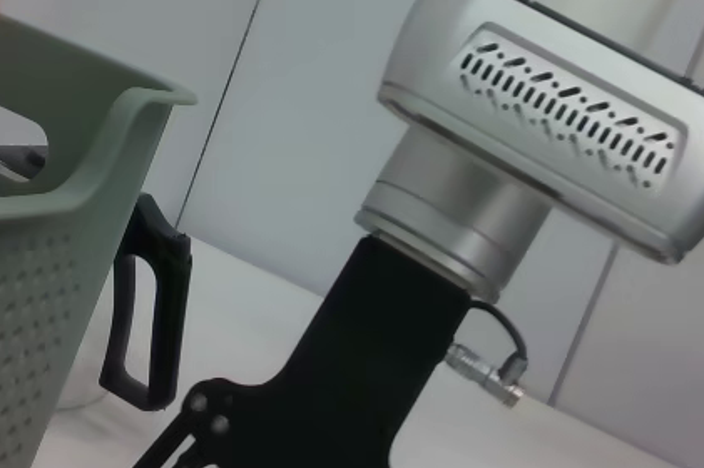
A ruler laid along the black looped handle located at (149, 241) would read about 10.2 centimeters.
Looking through the camera, the black looped handle located at (149, 241) is about 51.7 centimeters away.
